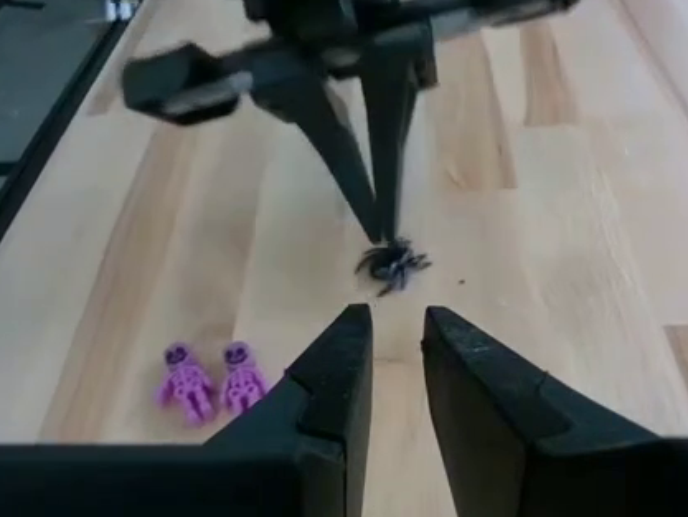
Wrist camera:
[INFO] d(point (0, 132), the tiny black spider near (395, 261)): 213.5cm
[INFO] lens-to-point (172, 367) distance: 21.6cm
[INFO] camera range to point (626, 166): 26.6cm
